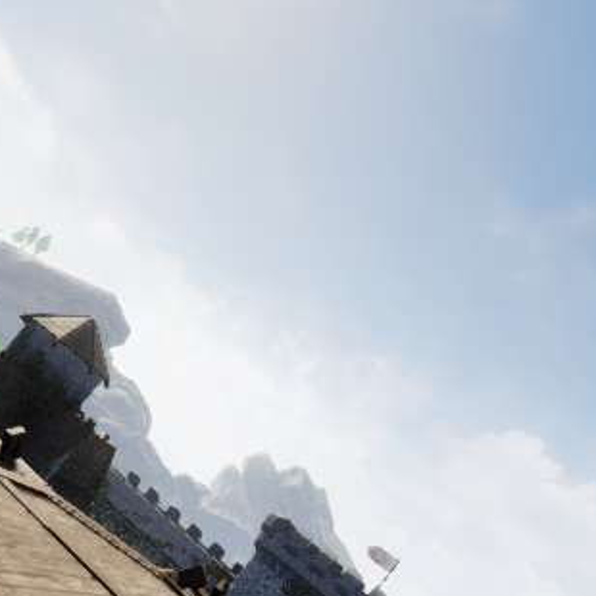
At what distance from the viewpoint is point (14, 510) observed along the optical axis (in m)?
6.10

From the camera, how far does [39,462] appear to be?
28546 mm

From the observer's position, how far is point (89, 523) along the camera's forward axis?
8.25 m

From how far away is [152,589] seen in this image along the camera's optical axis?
7671 millimetres

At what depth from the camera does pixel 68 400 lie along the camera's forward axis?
3306 cm

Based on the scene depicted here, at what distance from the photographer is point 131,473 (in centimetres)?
6114

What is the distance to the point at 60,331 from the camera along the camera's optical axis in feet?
108

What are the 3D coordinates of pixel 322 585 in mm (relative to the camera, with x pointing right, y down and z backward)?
(2054, 23237, -47524)

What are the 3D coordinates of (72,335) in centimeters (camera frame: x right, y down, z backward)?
(-1273, 204, -3331)

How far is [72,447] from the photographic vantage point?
2983 cm

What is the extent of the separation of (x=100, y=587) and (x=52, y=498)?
2482mm

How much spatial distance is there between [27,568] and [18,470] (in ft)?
12.2

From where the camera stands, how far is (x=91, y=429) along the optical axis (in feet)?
102

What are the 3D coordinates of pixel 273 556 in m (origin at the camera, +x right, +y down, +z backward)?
(-1.90, 21.62, -49.00)

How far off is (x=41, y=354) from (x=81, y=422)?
14.6 ft
